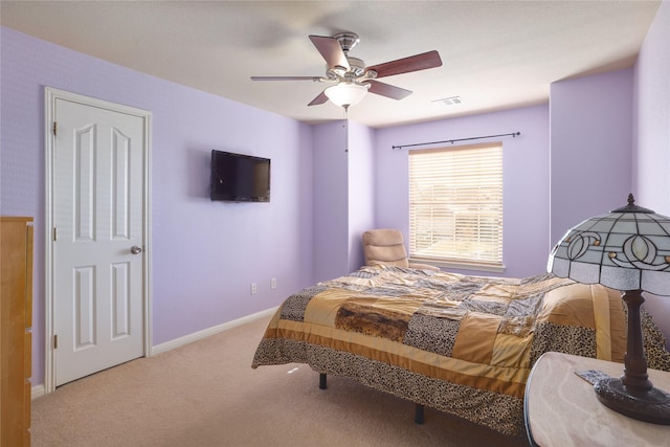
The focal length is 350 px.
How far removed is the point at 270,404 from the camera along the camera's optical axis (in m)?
2.36

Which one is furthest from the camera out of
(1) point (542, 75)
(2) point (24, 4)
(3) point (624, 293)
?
(1) point (542, 75)

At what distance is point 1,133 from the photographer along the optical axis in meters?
2.30

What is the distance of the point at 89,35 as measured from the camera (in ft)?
7.85

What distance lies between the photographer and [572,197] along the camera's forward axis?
10.4 ft

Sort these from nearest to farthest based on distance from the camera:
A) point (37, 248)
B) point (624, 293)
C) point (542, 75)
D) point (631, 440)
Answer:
point (631, 440) < point (624, 293) < point (37, 248) < point (542, 75)

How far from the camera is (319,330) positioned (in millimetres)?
2309

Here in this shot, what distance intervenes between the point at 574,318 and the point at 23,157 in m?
3.48

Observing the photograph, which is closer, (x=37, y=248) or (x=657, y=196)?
(x=657, y=196)

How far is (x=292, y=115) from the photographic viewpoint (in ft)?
14.6

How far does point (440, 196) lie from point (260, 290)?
264 cm

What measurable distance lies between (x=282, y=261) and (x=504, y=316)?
9.90ft

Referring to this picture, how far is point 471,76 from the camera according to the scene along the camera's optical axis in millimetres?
3135

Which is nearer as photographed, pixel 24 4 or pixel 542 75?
pixel 24 4

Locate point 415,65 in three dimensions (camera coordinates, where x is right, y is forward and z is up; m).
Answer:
(0.49, 2.17, 0.97)

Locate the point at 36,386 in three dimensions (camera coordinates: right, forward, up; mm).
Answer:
(-2078, 2449, -1136)

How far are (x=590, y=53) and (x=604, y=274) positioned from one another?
8.10 ft

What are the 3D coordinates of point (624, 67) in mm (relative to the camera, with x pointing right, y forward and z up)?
(2403, 2924, 1295)

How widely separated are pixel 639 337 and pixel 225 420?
2.14 metres

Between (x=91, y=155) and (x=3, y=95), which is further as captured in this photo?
(x=91, y=155)

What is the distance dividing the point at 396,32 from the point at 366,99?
1.43 metres

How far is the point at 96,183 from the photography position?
2.79 meters

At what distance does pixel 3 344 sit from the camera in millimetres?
1395
